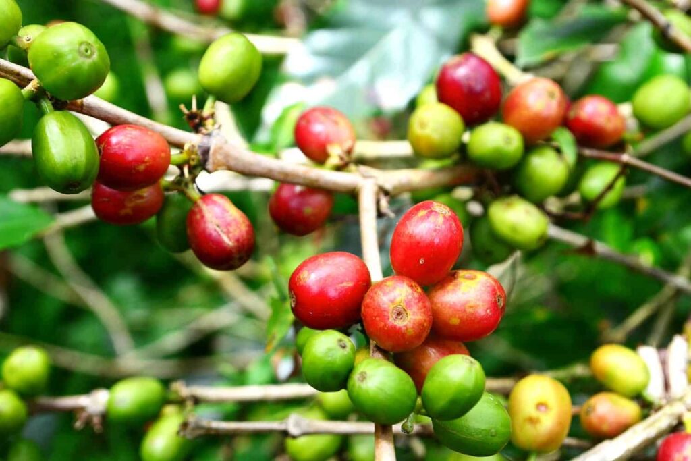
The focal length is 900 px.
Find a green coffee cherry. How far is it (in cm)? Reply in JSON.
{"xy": [230, 67], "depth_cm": 18.7}
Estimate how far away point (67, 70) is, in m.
0.156
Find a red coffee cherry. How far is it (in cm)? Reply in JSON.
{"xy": [426, 242], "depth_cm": 16.6}
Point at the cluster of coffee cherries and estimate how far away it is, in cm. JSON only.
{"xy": [405, 331], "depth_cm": 15.9}
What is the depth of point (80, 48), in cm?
15.8
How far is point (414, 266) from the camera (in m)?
0.169
